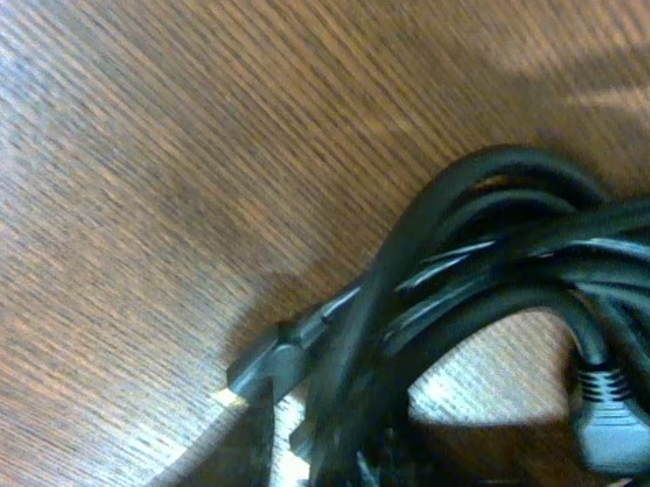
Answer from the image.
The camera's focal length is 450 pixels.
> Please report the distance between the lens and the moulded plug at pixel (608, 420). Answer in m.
about 0.114 metres
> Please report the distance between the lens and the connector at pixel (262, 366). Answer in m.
about 0.108 metres
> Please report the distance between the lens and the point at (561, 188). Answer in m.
about 0.095 metres
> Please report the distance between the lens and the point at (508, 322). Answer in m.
about 0.112 metres
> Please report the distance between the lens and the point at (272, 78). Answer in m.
about 0.091 metres
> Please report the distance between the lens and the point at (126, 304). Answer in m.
about 0.108 metres
